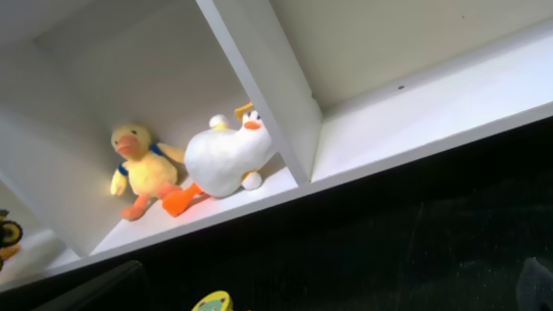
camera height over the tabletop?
It's 236 millimetres up.
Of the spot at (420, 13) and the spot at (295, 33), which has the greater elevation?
The spot at (295, 33) is higher.
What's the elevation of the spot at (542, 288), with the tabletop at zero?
Its height is 156 millimetres.
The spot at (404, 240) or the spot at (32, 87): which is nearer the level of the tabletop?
It's the spot at (404, 240).
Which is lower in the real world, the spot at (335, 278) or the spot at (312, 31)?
The spot at (335, 278) is lower.
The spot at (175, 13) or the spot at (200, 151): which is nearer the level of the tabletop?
It's the spot at (200, 151).
